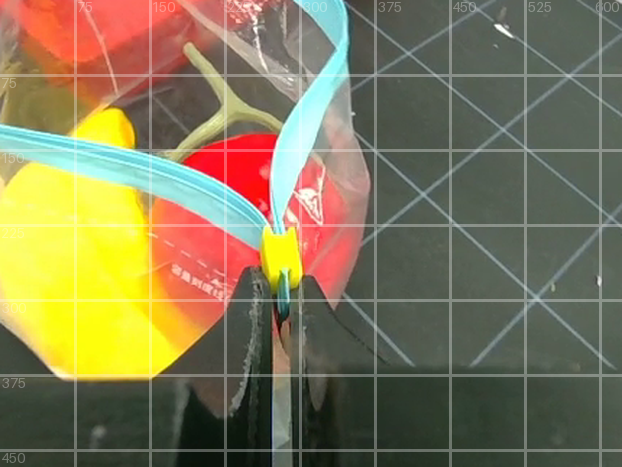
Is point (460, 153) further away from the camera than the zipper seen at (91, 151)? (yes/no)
Yes
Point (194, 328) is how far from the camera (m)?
About 0.177 meters
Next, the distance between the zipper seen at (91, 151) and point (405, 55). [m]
About 0.415 meters
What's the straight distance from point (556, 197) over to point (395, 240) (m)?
About 0.142 meters
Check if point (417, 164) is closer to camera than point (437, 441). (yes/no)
No
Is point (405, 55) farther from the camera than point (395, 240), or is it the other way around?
Point (405, 55)
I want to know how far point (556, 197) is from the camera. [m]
About 0.449 meters
